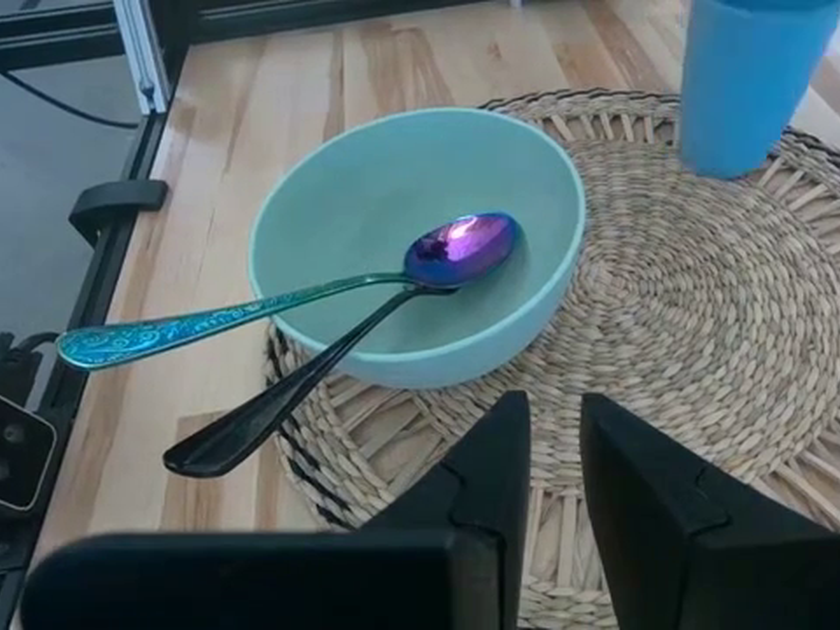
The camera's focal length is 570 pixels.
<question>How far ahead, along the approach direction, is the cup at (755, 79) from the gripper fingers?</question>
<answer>238 millimeters</answer>
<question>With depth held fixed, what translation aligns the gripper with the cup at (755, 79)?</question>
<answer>126 millimeters to the right; 69 millimeters up</answer>
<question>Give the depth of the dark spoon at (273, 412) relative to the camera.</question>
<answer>170 millimeters</answer>
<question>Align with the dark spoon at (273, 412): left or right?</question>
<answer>left</answer>
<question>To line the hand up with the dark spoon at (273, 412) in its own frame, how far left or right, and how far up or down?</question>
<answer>80 millimeters to the left; 31 millimeters down</answer>
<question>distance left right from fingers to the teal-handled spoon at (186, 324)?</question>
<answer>125 millimeters to the left</answer>
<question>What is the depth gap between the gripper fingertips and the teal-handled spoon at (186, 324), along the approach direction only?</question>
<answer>92 millimeters</answer>
